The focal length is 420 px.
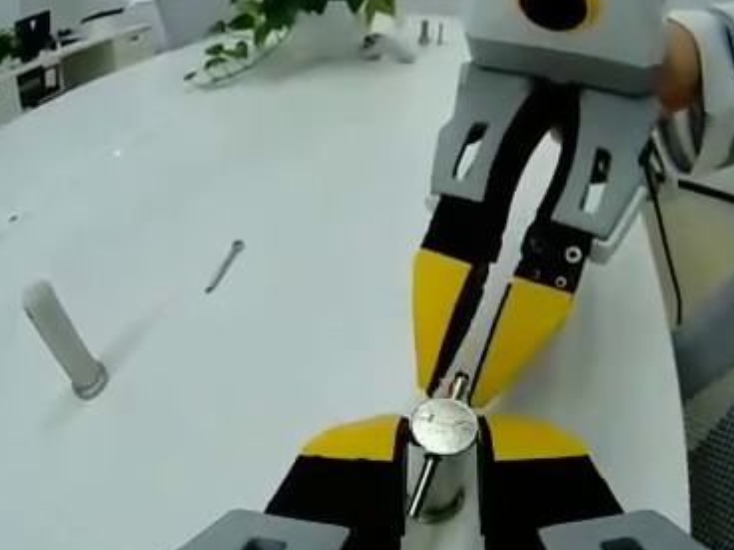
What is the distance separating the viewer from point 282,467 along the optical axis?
171 mm

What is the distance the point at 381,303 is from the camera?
24.9cm

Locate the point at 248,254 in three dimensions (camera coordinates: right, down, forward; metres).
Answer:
(-0.083, -0.013, 0.289)

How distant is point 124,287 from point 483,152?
0.811 ft

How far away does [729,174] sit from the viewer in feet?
5.553

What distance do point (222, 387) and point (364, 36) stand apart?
0.814 metres

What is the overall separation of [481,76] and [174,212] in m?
0.281

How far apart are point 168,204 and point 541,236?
0.322m

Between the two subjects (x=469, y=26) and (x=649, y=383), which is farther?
(x=649, y=383)

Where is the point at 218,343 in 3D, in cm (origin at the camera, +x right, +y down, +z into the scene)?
(-8.4, 3.9, 22.6)

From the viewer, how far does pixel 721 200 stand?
1806mm

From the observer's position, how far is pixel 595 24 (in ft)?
0.334

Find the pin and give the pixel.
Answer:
(423, 487)

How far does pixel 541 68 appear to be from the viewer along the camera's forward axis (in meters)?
0.135

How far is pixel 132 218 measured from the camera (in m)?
0.328

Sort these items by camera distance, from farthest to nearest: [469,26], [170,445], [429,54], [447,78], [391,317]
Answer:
[429,54] → [447,78] → [391,317] → [170,445] → [469,26]

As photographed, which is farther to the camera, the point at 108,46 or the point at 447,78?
the point at 108,46

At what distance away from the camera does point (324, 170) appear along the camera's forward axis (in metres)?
0.385
